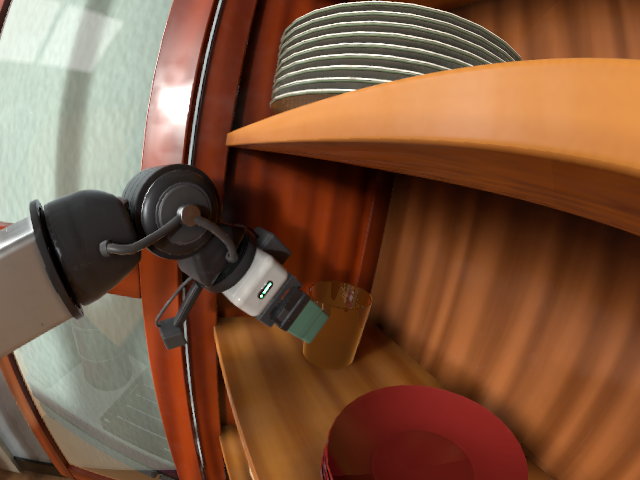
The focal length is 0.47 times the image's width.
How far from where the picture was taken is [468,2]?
0.280 m

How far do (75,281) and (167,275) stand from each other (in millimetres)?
193

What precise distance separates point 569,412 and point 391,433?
0.179 metres

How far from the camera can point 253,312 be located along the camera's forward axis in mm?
255

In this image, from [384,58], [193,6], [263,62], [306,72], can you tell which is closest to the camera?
[384,58]

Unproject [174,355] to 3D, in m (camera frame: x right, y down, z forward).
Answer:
(-0.202, 0.160, 0.363)

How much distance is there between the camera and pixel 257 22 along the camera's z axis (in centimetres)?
32.1

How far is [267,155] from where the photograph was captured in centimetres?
38.6

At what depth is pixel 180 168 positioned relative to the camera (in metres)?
0.198

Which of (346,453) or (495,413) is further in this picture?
(495,413)

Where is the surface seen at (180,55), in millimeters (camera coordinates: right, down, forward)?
(-156, -206, 266)

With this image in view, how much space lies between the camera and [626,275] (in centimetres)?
15.5

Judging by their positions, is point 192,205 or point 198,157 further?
point 198,157

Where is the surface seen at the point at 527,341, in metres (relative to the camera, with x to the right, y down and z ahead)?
(0.210, 0.103, 0.241)

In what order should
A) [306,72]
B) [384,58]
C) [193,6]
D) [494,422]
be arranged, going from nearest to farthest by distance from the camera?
1. [384,58]
2. [306,72]
3. [494,422]
4. [193,6]

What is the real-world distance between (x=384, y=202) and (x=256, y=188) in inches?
7.70

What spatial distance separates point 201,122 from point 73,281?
0.786 feet

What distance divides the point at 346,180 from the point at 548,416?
40.6cm

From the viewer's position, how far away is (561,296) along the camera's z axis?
21.3cm

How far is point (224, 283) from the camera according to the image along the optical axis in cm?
24.6

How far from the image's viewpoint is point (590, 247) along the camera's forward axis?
0.620 feet

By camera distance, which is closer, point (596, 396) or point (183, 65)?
point (596, 396)

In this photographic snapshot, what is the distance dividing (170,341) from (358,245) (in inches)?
12.43
